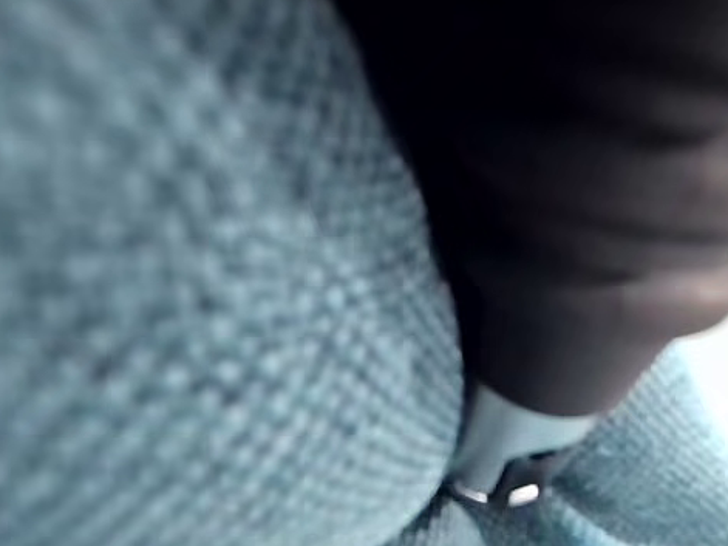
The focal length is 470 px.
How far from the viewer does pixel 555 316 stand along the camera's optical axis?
0.177 ft

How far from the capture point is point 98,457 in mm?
40

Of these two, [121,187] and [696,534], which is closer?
[121,187]

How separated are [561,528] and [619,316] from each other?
4.9 cm

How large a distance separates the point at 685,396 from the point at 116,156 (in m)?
0.085

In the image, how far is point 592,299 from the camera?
0.169ft

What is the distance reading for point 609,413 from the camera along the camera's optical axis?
68 millimetres

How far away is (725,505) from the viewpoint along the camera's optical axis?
74 millimetres

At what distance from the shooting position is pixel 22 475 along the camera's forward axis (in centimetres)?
3.9

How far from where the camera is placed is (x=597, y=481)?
7.7 cm

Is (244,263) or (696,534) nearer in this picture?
(244,263)

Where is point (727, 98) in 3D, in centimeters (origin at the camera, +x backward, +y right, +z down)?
(-3.9, 3.1, -1.5)

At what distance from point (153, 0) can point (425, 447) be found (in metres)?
0.055

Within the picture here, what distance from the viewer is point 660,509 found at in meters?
0.075

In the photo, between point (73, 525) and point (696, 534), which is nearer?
point (73, 525)

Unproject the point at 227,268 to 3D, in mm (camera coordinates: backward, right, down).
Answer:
(-44, -12, 0)

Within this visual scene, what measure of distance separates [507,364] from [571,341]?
0.010 m

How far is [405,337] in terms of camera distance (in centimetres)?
5.7

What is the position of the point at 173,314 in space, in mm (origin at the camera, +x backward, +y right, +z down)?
(-42, -16, 4)

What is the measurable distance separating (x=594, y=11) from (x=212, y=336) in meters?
0.043

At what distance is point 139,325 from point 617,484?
8.0 cm
